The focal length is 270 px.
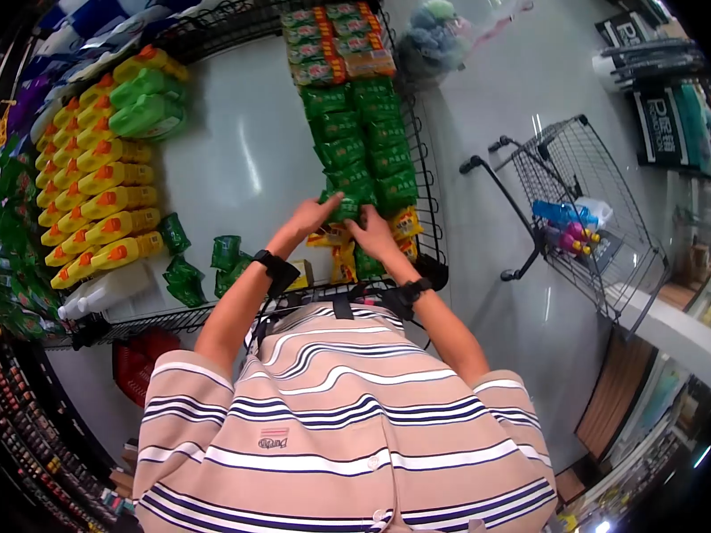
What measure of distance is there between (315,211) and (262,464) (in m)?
0.41

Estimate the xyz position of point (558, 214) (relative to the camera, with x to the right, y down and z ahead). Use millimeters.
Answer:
(820, -214, 865)

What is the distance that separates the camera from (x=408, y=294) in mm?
469

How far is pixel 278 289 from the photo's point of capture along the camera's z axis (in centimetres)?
48.3

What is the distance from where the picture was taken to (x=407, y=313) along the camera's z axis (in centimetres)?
50.4

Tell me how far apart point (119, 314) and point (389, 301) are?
898mm

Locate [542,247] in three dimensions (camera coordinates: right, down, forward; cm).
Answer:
(87.7, -9.2, 106.0)

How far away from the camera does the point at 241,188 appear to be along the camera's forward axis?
3.174ft

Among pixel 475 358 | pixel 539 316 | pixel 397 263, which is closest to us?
pixel 475 358

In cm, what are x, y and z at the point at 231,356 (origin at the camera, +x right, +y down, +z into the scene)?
(-18.0, 13.1, 35.4)

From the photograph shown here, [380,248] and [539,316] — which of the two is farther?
[539,316]

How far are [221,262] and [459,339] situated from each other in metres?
0.60

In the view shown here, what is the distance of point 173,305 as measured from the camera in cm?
71.6

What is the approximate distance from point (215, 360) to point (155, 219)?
21.35 inches

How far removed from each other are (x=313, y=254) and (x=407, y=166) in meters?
0.33

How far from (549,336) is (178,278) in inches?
97.23

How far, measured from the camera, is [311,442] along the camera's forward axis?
18.3cm

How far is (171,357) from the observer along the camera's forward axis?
260 millimetres

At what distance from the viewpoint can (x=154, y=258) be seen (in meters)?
0.65

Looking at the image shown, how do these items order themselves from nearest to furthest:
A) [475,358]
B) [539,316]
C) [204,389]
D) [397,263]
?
[204,389] < [475,358] < [397,263] < [539,316]

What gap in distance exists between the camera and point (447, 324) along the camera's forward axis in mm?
422
